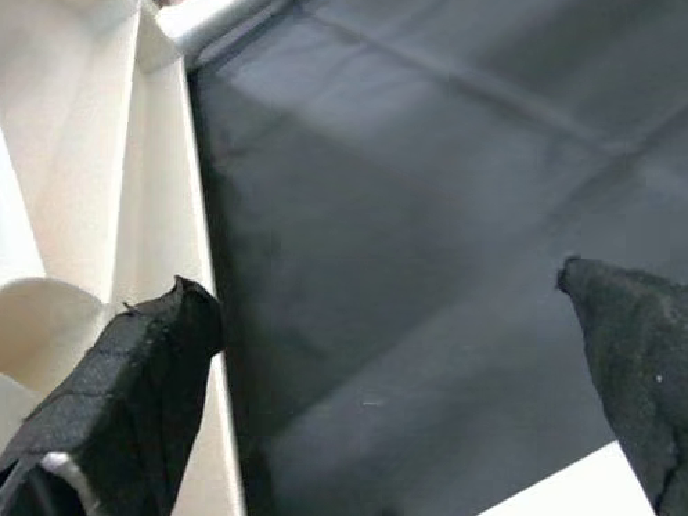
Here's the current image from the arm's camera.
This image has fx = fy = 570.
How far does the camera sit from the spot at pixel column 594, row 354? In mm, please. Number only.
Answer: 94
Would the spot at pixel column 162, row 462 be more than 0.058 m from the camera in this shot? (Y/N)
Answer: Y
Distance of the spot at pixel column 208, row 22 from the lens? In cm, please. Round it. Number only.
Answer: 50
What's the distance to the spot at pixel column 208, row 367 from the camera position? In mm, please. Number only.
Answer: 98
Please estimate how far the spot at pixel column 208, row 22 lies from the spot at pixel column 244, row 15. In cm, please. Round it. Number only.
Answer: 3
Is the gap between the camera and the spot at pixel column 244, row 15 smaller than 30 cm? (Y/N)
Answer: N
